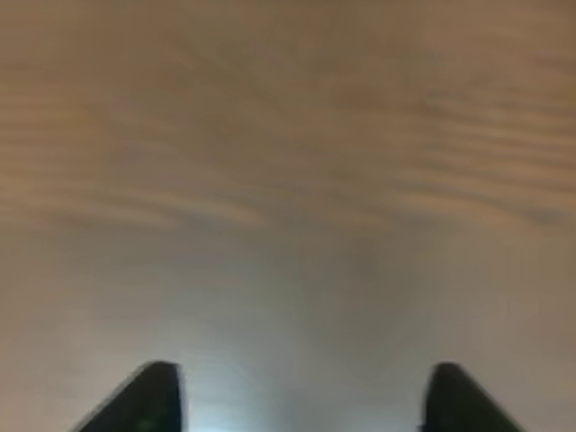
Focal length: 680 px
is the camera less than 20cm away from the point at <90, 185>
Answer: no
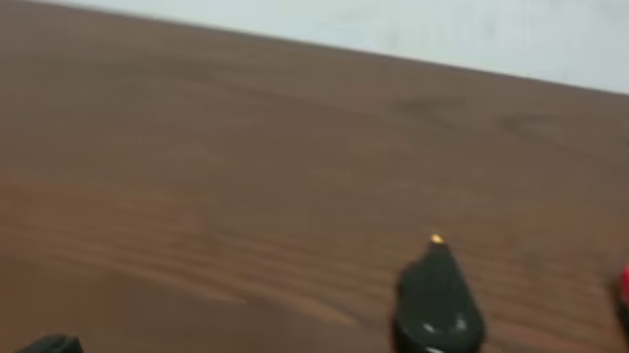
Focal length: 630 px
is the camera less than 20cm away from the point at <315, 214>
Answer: no
